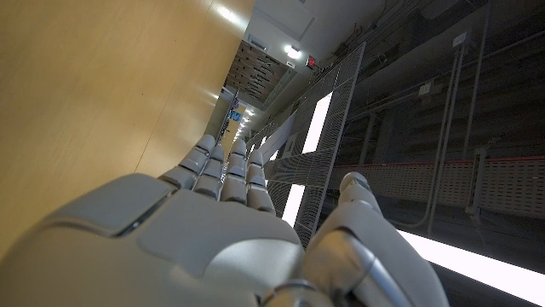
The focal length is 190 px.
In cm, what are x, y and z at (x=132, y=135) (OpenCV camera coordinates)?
(-20.7, -3.2, 28.6)

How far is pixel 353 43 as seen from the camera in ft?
12.573

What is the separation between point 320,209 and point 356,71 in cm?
198.5

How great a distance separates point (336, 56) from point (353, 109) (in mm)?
1511

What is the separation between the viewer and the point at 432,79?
6.951 ft

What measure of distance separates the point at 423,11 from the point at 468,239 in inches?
131.78

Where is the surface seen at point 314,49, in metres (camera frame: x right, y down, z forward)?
(1.043, -2.279, 4.312)

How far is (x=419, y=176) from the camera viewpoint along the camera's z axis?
1.774 meters

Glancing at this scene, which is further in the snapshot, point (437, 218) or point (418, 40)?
point (418, 40)

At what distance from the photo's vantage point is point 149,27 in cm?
23.1

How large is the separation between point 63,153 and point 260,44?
514.9cm

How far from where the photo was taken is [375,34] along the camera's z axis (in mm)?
3490

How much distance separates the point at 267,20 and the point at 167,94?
4.612 m

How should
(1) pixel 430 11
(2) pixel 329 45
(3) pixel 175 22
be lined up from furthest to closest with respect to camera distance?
1. (2) pixel 329 45
2. (1) pixel 430 11
3. (3) pixel 175 22

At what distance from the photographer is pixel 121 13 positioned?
18.0cm

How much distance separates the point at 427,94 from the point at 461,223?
1.343 metres

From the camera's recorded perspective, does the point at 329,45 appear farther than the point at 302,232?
Yes

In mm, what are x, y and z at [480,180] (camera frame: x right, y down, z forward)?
(1515, 148, 1350)

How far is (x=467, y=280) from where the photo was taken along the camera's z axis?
1.160m

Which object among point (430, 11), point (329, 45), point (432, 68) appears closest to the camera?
point (432, 68)

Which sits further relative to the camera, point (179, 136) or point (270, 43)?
point (270, 43)

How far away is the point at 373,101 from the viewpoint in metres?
3.087

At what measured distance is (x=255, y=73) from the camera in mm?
5363
